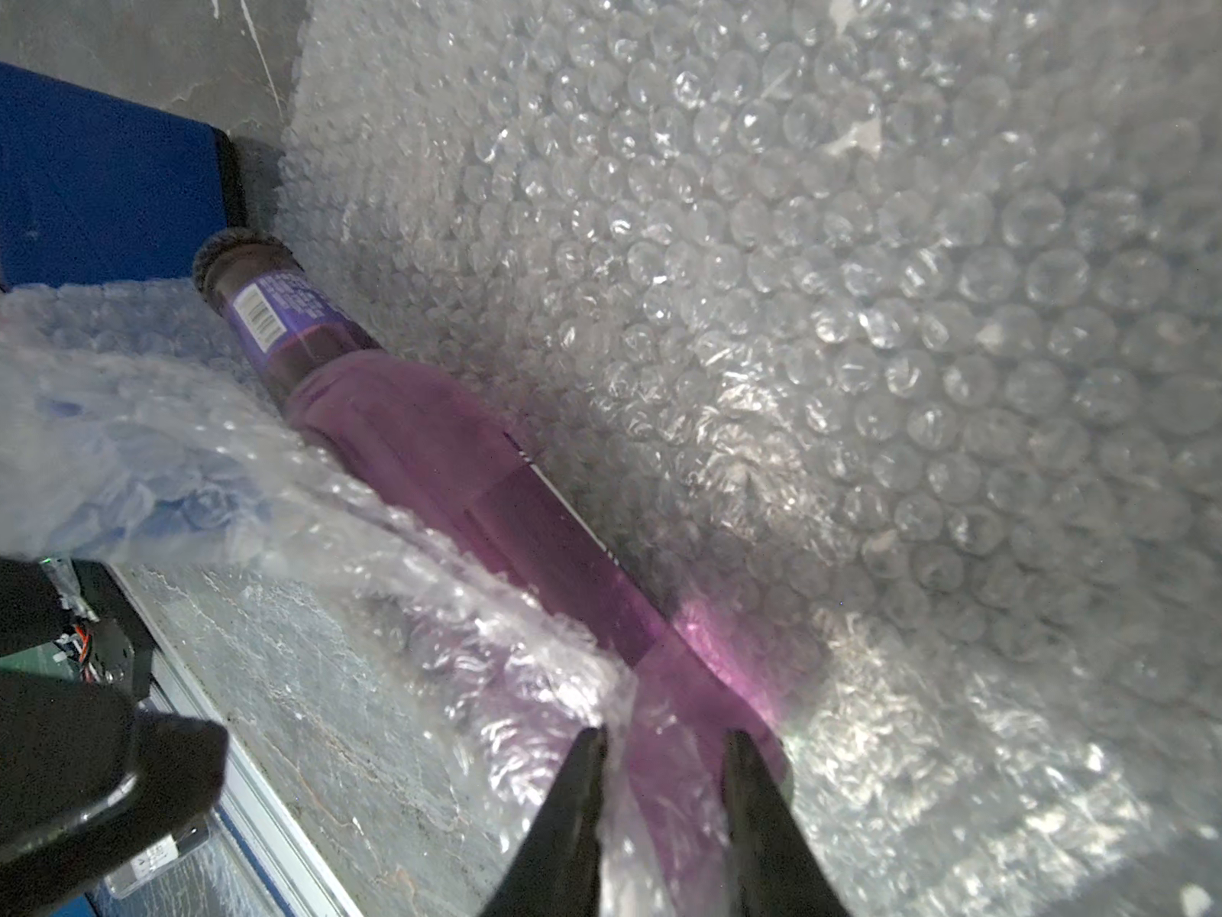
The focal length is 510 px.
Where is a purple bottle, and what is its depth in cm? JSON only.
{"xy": [389, 412], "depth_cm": 12.9}
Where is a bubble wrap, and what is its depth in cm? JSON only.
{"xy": [939, 316], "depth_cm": 10.4}
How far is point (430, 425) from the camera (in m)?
0.133
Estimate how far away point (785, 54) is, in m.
0.110
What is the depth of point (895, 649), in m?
0.119
